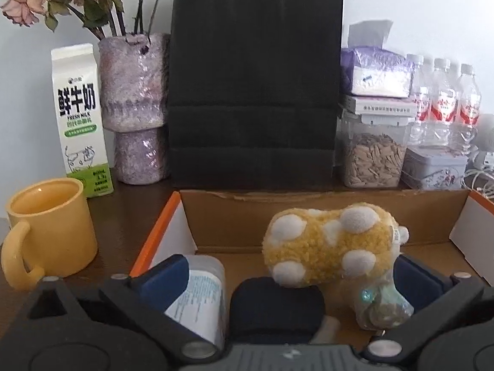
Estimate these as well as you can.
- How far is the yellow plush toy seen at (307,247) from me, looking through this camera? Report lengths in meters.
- 0.217 m.
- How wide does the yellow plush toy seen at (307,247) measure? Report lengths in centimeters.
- 5.0 cm.
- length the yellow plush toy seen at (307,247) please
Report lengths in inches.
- 4.4 in.
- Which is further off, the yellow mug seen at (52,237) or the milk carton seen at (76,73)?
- The milk carton.
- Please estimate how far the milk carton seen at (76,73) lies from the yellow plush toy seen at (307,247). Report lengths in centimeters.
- 39.7 cm.
